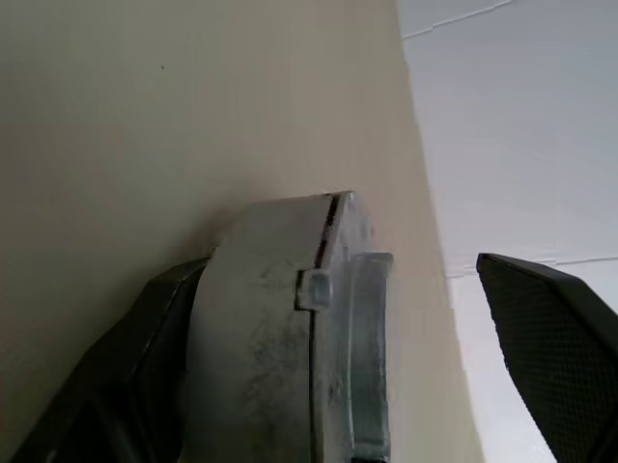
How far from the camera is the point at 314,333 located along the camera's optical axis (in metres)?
0.067

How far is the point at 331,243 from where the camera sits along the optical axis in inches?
3.13

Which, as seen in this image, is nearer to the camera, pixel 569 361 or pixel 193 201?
pixel 569 361

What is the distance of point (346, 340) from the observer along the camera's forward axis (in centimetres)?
7.7

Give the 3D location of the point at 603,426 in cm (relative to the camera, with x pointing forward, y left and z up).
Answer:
(6.1, -4.7, -3.1)

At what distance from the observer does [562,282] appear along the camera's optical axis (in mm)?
71

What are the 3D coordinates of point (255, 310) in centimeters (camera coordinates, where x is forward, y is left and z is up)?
(7.0, 1.1, -1.4)

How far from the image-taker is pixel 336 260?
0.079 meters

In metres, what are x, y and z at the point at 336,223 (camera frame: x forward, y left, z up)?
(0.086, -0.005, 0.003)

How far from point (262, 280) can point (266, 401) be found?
0.86 inches

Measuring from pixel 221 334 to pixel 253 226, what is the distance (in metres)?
0.031

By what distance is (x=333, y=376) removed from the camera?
0.070 metres

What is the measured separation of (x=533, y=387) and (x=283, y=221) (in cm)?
6.4

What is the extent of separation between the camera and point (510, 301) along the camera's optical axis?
8.5 cm

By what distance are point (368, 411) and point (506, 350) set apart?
38mm

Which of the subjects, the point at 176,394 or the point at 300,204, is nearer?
the point at 176,394

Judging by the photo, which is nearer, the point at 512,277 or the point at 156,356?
the point at 156,356

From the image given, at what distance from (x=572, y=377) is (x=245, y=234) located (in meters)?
0.070

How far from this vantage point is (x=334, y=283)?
0.244 ft

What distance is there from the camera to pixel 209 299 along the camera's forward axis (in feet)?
0.243

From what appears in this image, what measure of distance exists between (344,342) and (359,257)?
0.023 meters
